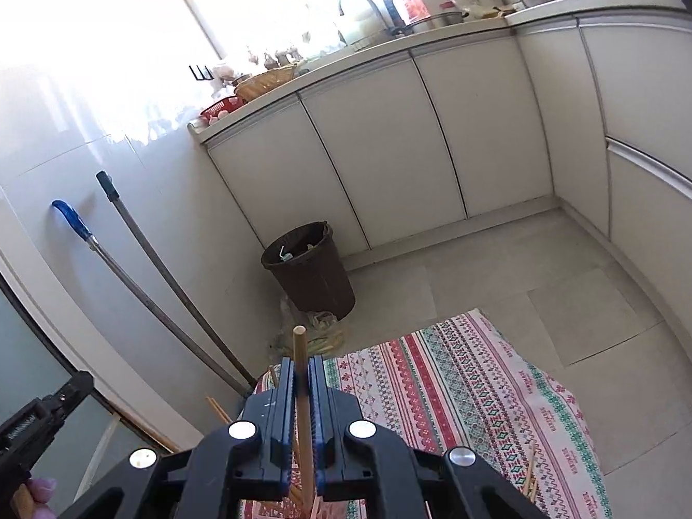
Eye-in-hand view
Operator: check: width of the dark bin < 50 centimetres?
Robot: Yes.
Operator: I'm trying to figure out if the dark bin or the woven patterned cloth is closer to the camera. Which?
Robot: woven patterned cloth
